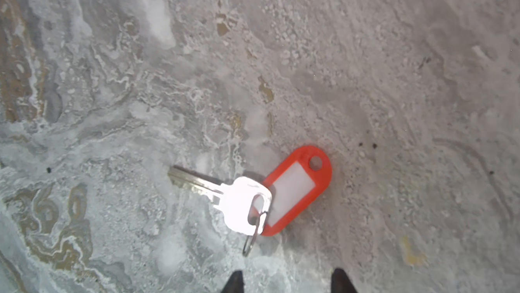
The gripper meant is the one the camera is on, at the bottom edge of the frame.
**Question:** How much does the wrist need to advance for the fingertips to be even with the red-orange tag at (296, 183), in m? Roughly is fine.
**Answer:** 0.04 metres in the pointing direction.

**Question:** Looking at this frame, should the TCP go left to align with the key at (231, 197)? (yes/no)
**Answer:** yes

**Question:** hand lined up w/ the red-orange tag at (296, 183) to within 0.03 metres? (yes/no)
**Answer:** yes

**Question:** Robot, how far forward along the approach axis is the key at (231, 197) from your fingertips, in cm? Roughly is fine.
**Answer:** That'd be 4 centimetres.

